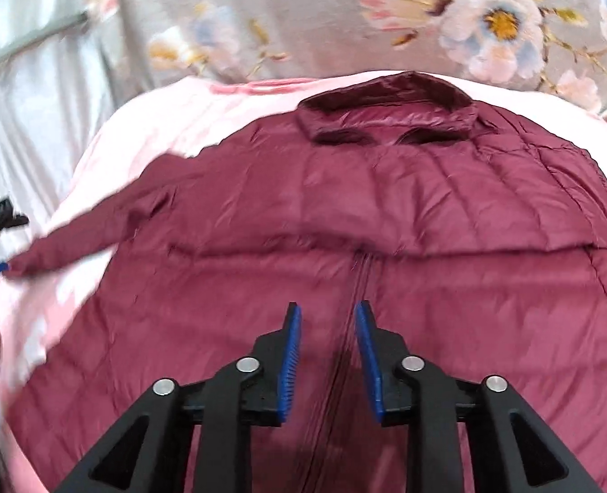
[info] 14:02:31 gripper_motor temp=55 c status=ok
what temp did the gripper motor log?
the gripper motor logged 55 c.
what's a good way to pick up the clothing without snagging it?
pinch a fold of fabric gently
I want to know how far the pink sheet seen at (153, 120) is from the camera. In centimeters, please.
Roughly 47.5 centimeters
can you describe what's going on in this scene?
a maroon quilted jacket is laid out on a pink and white sheet, with one sleeve stretched out to the left. a black gripper with blue pads reaches in from the bottom, and there's flowery fabric behind.
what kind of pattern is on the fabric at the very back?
it has a floral print with big pale flowers.
